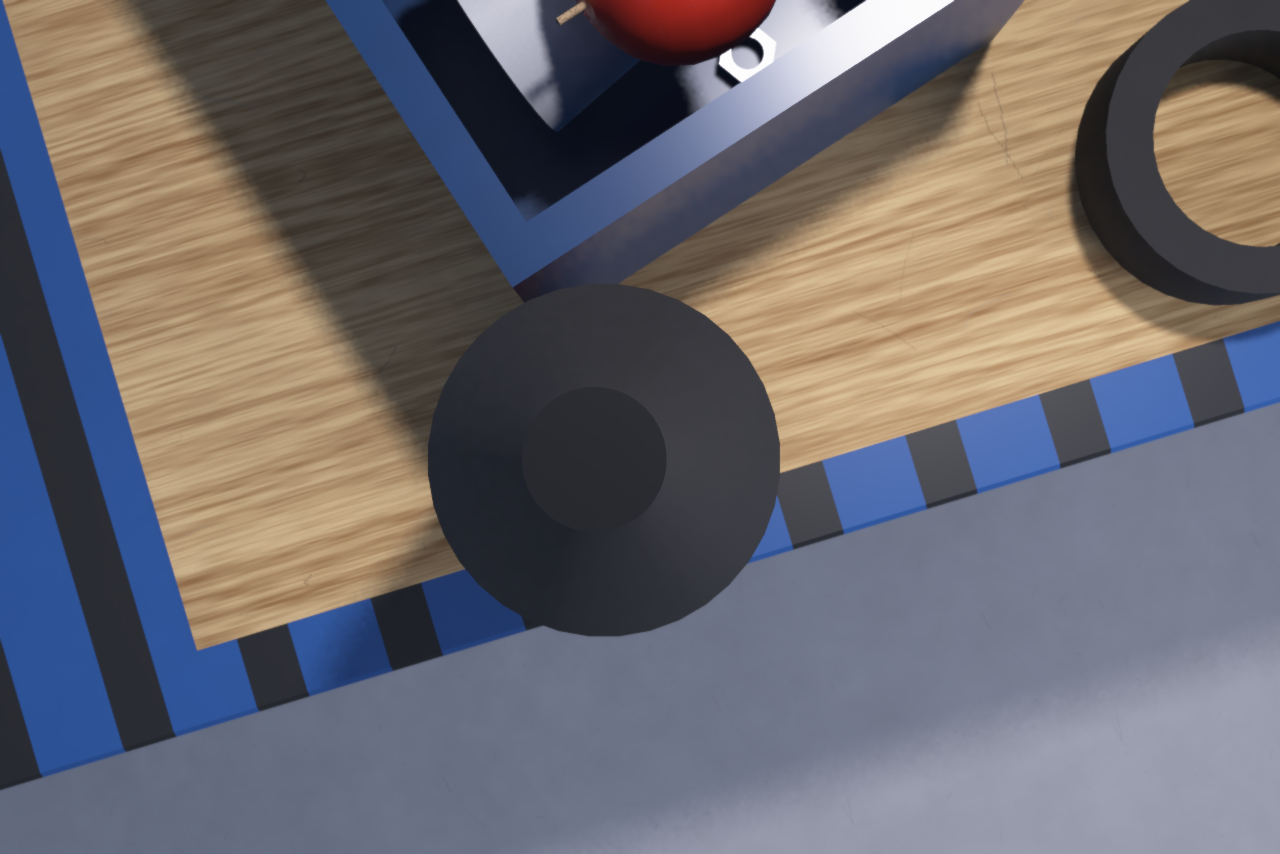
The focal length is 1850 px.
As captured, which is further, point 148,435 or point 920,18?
point 148,435

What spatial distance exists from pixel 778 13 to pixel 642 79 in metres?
0.057

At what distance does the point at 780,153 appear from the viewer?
619 millimetres

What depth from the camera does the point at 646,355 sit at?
16.85 inches

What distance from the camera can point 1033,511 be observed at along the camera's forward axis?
1.536 meters

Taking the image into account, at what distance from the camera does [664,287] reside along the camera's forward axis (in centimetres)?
69.4

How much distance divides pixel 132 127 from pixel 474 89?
13.0 cm

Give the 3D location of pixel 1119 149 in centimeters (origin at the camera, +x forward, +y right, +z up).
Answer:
(64.6, 16.7, 9.7)

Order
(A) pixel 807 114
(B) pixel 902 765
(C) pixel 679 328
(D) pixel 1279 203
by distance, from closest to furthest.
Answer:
(C) pixel 679 328
(A) pixel 807 114
(D) pixel 1279 203
(B) pixel 902 765

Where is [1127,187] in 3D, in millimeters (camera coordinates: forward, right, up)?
(646, 170, 84)

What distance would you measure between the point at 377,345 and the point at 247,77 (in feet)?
0.369

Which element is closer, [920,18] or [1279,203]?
[920,18]

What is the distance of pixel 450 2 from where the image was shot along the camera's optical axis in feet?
2.277

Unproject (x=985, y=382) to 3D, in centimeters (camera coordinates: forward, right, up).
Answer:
(69.3, 12.9, 1.7)

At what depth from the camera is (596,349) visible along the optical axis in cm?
42.6

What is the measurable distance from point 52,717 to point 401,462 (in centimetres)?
16.2

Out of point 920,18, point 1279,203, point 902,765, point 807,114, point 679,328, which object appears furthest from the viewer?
point 902,765

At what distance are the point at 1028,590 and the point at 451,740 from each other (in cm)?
49.4

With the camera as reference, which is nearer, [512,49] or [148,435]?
[512,49]

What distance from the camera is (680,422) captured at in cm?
41.6

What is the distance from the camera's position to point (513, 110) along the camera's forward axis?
2.274 feet

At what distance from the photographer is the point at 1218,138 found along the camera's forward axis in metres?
0.694

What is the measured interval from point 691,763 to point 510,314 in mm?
1119
